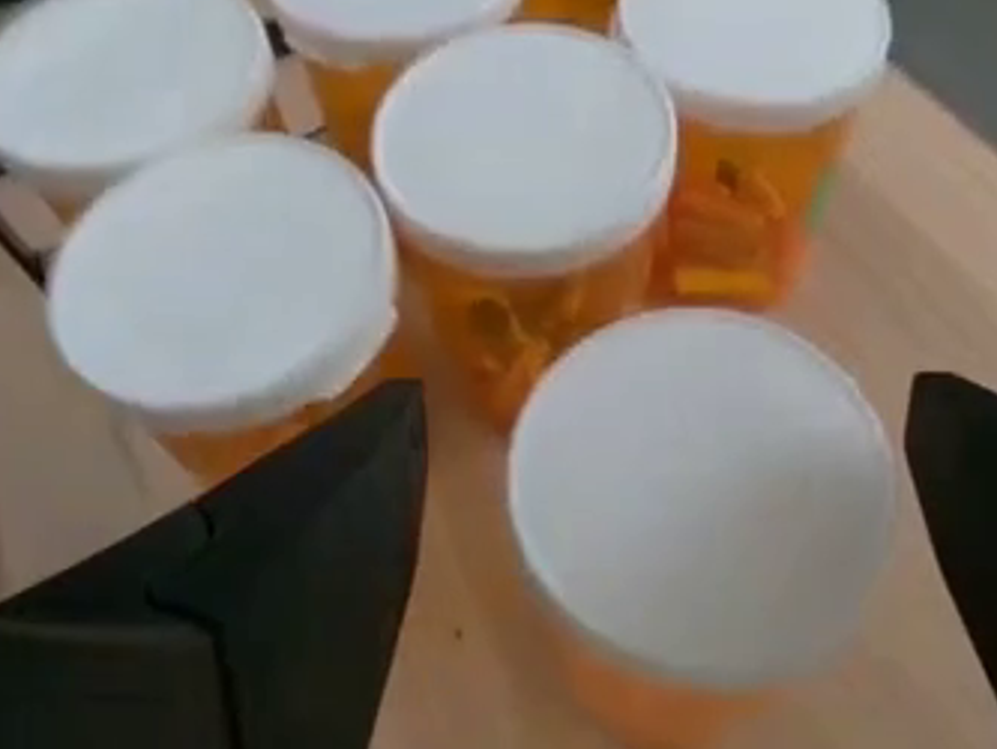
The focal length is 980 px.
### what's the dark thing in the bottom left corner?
a black gripper finger

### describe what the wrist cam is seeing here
A group of translucent orange pill bottles with white lids stands on a light wood surface, and some have small items visible inside. Two black gripper fingers reach in from the left and right edges, with one bottle sitting between them. The image is a bit blurry.

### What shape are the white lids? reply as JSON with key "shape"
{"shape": "round"}

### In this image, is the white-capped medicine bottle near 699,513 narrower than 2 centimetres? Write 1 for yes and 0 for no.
0

